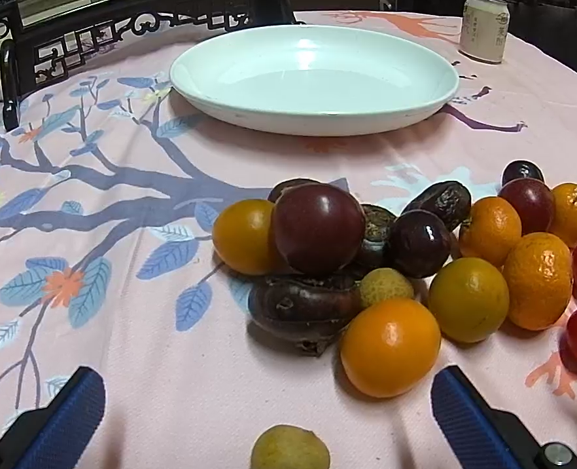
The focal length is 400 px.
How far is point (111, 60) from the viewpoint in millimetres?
451

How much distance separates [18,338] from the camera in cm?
16.4

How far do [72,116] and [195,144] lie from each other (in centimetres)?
16.5

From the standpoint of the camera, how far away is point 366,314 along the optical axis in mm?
147

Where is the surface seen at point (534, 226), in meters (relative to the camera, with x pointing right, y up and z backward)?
(0.139, 0.006, -0.196)

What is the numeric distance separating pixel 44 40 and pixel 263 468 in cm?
49.8

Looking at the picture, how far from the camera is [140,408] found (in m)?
0.144

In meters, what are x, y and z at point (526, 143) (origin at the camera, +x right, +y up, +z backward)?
(0.209, 0.081, -0.301)

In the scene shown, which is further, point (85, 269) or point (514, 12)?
point (514, 12)

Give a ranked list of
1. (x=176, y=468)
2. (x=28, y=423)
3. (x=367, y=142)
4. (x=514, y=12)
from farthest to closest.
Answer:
(x=514, y=12)
(x=367, y=142)
(x=176, y=468)
(x=28, y=423)

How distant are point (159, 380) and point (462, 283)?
132 mm

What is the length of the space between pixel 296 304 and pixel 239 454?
0.061m

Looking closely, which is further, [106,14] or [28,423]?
[106,14]

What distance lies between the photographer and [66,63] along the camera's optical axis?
1.362 ft

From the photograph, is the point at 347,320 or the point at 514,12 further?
the point at 514,12

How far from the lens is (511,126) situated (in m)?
0.321

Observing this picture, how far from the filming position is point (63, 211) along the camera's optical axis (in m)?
0.236

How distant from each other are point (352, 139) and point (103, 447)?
9.93 inches

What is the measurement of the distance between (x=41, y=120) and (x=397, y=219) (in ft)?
1.211

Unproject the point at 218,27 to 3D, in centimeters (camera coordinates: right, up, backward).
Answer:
(-9.3, 28.4, -49.5)

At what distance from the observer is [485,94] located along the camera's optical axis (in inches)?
14.47

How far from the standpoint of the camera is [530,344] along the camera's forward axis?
16.3 centimetres

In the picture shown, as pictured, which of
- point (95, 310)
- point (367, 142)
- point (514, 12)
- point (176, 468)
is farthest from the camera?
point (514, 12)
